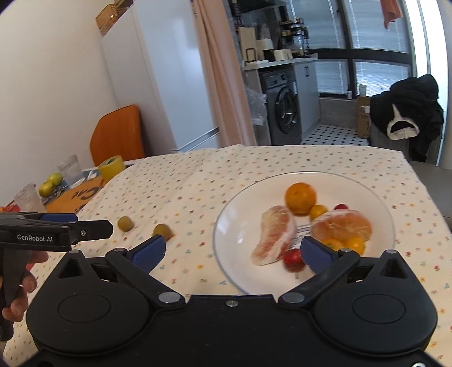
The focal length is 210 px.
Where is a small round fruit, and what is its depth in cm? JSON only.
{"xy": [300, 195], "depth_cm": 25.5}
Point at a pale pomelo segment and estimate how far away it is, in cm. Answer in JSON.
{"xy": [278, 227], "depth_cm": 23.6}
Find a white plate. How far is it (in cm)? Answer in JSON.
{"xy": [237, 226], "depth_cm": 25.9}
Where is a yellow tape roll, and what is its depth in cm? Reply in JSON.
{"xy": [113, 166], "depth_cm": 52.4}
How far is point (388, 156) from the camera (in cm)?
34.8
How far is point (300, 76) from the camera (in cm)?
189.8
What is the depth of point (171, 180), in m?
0.44
